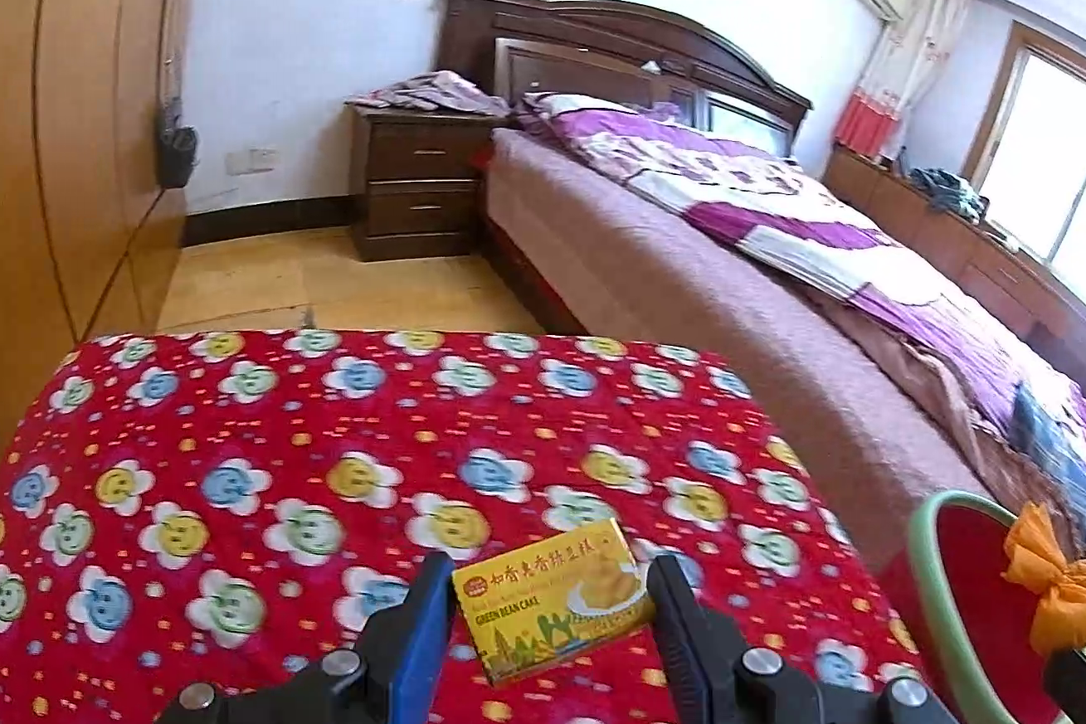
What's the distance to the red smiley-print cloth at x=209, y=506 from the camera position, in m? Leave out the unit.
0.217
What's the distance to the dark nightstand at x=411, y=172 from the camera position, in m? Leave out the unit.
1.401
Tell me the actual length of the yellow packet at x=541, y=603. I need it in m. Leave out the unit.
0.039
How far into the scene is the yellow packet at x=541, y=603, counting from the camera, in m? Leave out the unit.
0.105
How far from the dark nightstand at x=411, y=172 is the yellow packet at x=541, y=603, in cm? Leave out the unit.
161.6
